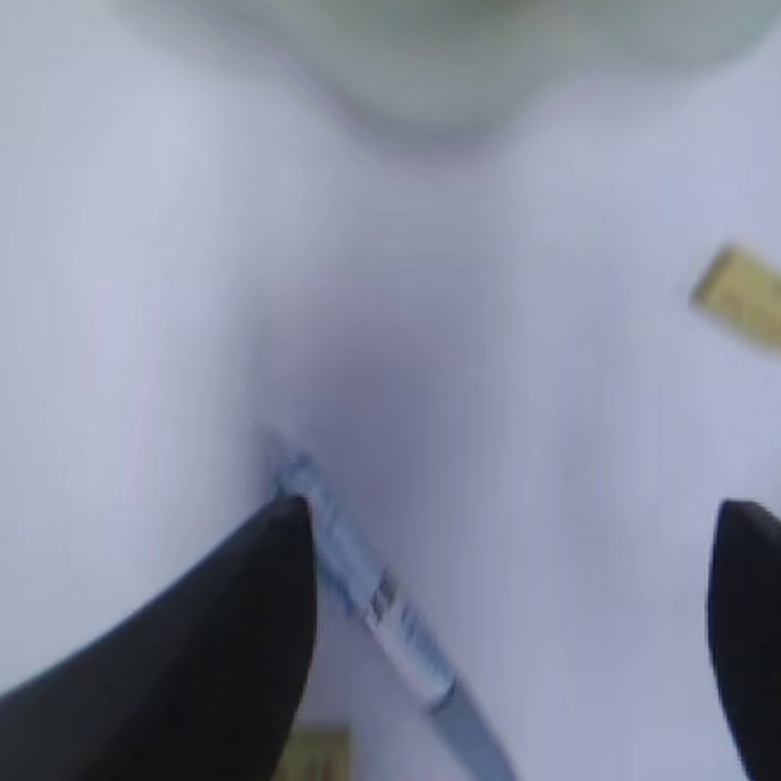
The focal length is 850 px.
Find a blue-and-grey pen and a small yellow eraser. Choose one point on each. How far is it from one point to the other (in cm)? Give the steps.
Blue-and-grey pen: pixel (350, 567), depth ≈ 23.3 cm
Small yellow eraser: pixel (741, 289), depth ≈ 24.4 cm
Gap in the image plane ≈ 13.3 cm
Depth gap = 24.4 - 23.3 = 1.1 cm
Distance = √(gap in the image plane² + depth gap²) = √(13.3² + 1.1²) = 13.3 cm
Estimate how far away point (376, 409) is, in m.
0.236
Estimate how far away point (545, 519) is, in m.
0.253
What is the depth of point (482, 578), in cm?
25.1
